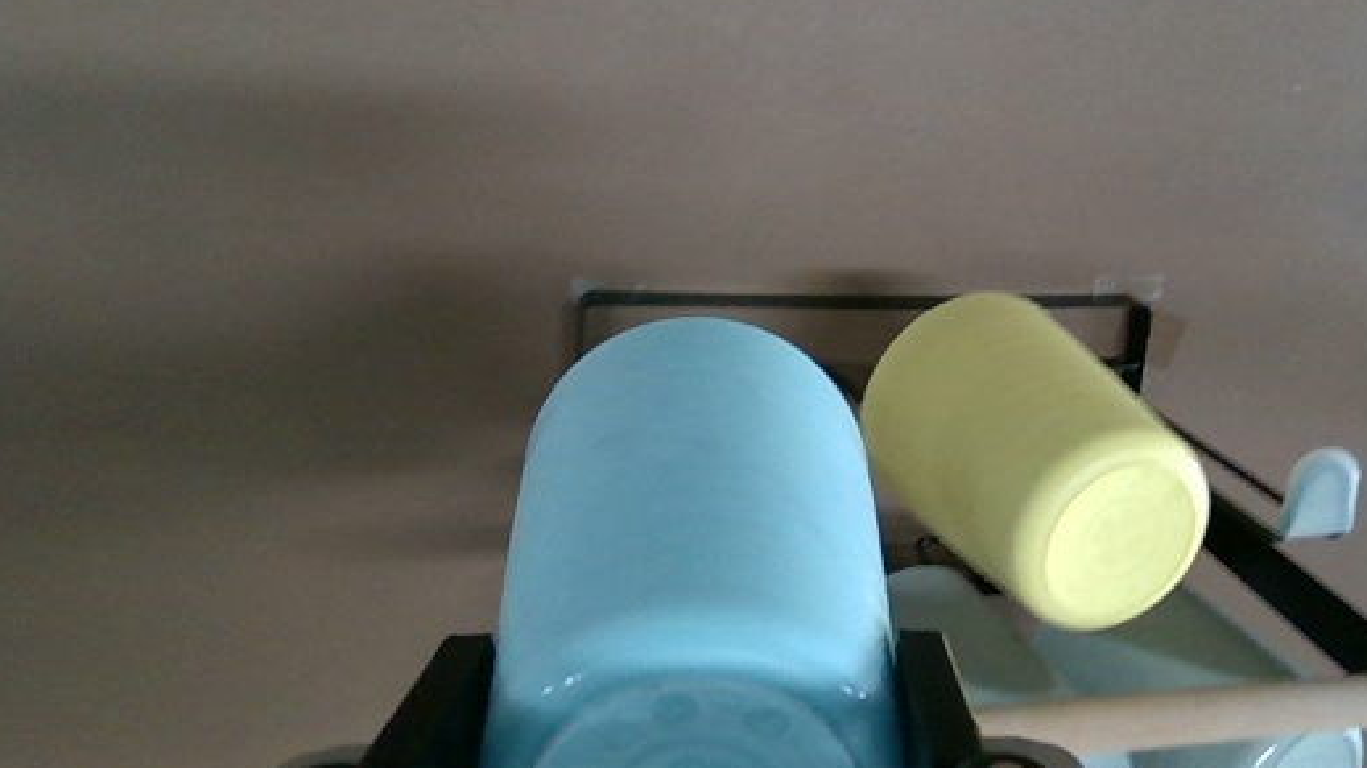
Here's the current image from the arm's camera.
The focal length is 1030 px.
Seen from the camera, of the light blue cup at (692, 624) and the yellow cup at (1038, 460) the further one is the yellow cup.
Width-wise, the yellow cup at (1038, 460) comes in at seventy-two millimetres.
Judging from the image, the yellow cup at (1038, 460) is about one hundred nine millimetres long.
